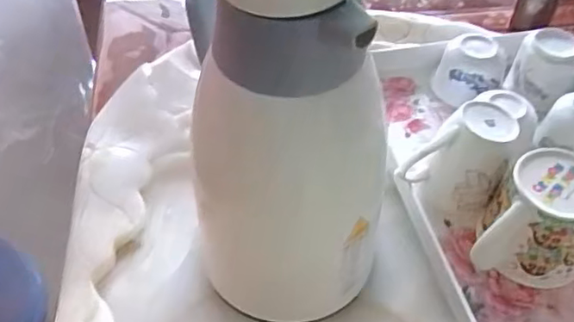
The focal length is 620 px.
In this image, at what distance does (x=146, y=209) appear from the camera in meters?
0.544

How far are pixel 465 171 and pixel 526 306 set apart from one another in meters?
0.115

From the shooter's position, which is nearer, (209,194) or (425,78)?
(209,194)

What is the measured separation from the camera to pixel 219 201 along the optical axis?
500mm

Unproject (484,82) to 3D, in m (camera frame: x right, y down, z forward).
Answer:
(0.195, -0.078, 0.611)

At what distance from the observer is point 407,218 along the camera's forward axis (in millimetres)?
553

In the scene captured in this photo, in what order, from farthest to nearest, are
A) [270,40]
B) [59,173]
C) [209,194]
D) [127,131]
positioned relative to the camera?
1. [59,173]
2. [127,131]
3. [209,194]
4. [270,40]

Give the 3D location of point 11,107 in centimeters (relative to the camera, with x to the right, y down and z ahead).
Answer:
(-65.8, -12.9, 150.6)

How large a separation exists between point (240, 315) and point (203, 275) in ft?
0.149

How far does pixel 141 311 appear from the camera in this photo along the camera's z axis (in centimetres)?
49.6

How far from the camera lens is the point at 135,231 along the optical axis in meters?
0.537

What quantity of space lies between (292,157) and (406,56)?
0.883 feet

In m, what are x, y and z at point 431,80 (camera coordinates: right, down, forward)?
(0.155, -0.087, 0.667)

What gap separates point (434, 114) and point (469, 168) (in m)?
0.137

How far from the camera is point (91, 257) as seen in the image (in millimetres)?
514

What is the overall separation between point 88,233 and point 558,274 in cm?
38.5

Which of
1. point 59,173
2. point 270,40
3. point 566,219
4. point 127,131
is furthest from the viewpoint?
point 59,173

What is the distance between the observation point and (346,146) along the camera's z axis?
44.6cm

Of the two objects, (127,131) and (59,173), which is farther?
(59,173)

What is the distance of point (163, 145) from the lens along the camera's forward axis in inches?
23.66

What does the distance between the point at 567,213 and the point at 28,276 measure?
2.346 feet

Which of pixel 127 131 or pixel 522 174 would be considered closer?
pixel 522 174

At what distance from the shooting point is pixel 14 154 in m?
1.422
